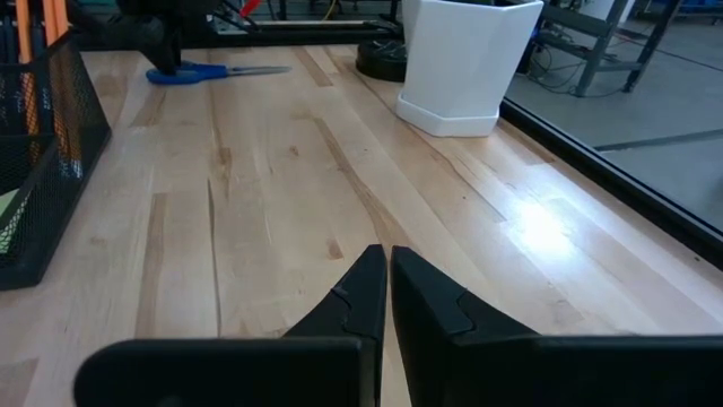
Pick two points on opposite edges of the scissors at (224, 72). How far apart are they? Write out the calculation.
Physical size ≈ 17.8 cm
Opposite edges: (147, 72), (281, 72)
Apparent size = 281 - 147 = 134 px
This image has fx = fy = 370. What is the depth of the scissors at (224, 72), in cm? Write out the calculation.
Depth = focal length × physical size / apparent size = 370 × 17.8 / 134 = 49.1 cm
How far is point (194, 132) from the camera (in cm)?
38.6
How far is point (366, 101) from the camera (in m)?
0.483
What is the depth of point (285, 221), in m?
0.285
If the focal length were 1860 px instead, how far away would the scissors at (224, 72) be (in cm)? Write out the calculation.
Depth = focal length × physical size / apparent size = 1860 × 17.8 / 134 = 247.1 cm
